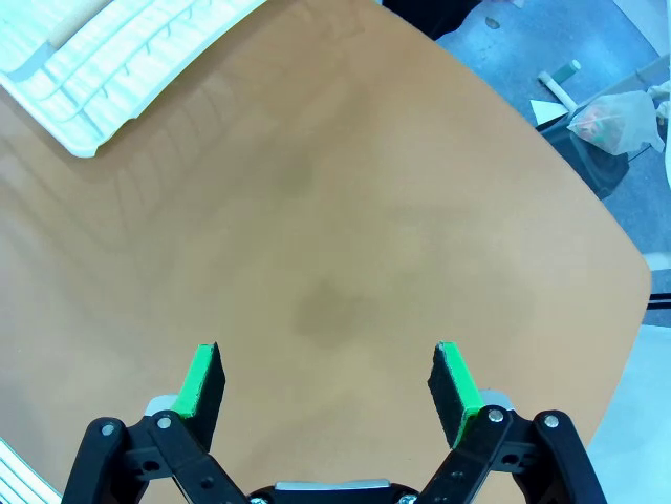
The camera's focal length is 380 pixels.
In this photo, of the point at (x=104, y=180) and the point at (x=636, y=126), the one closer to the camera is the point at (x=104, y=180).
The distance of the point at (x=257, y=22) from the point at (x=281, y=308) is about 0.28 m.
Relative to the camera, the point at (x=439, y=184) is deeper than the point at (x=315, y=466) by 0.05 m.
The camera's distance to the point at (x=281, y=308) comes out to 0.30 m.
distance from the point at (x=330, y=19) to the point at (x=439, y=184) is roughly 0.21 m
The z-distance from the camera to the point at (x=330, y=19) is 0.34 m.
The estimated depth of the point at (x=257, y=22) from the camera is 0.33 m.
